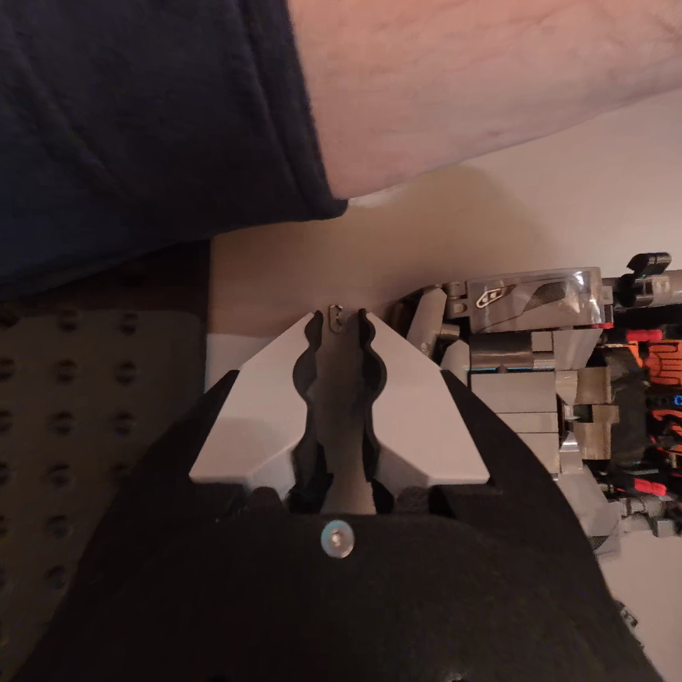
more remote of point <109, 168> and the studded grey mat at <74, 406>	the studded grey mat at <74, 406>
the small grey element at <335, 320> depth beyond point <463, 394>	71 millimeters
camera-to-point <86, 229> distance	87 millimeters
depth of point <441, 138>	68 millimeters
distance camera to point <371, 350>	104 millimeters
distance from camera to point <22, 142>	63 millimeters
direct distance point <86, 229>–point <109, 168>	30 millimeters
camera range to point <335, 387>	157 millimeters
